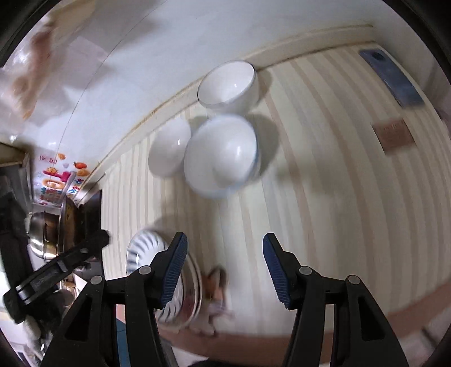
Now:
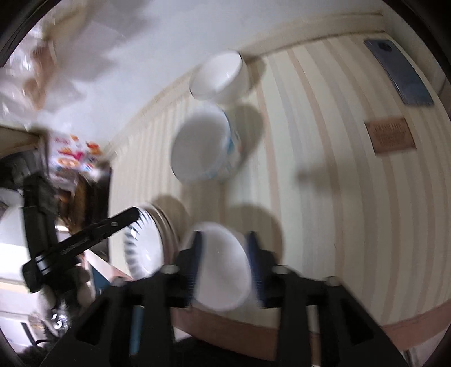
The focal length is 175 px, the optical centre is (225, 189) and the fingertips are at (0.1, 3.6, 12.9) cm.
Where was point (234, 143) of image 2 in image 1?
[258, 150]
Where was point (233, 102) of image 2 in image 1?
[244, 112]
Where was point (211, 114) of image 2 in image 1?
[230, 120]
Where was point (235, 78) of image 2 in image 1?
[250, 87]
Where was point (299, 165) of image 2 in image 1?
[321, 171]
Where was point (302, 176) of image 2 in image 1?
[325, 181]
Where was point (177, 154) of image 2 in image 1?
[191, 166]
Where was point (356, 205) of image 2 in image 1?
[376, 201]
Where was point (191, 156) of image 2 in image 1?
[208, 167]
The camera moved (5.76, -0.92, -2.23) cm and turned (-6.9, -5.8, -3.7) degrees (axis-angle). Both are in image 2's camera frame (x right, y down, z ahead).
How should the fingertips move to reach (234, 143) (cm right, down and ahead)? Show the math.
In image 1: (258, 150)
Lens distortion: small
With the camera's turn undone = (258, 150) rotated by (6.9, 5.8, 3.7) degrees = (282, 129)
Shift in x = 282 - 234 = 48 px
Pixels from centre = 282 - 225 = 57 px
Depth = (focal length * move right - pixels from centre * move ahead) / shift = (175 * 5.76 - 57 * (-2.23)) / 48 = (1008 - (-127.11)) / 48 = 1135.11 / 48 = 23.6 cm
Right of the camera ≈ 1.3 cm
Down from the camera ≈ -6.3 cm
From the fingertips = (right, down, depth) - fingertips = (1.3, -6.3, 23.6) - (0.1, 3.6, 12.9) = (1.2, -9.9, 10.7) cm
Between the fingers? no
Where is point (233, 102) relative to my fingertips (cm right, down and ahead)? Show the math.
In image 1: (244, 112)
Lens distortion: small
With the camera's turn undone = (244, 112) rotated by (6.9, 5.8, 3.7) degrees = (270, 86)
Shift in x = 270 - 233 = 37 px
Pixels from centre = 270 - 225 = 45 px
Depth = (focal length * move right - pixels from centre * move ahead) / shift = (175 * 5.76 - 45 * (-2.23)) / 37 = (1008 - (-100.35)) / 37 = 1108.35 / 37 = 30.0 cm
Right of the camera ≈ 1.4 cm
Down from the camera ≈ -16.4 cm
From the fingertips = (right, down, depth) - fingertips = (1.4, -16.4, 30.0) - (0.1, 3.6, 12.9) = (1.3, -20.0, 17.1) cm
Between the fingers? no
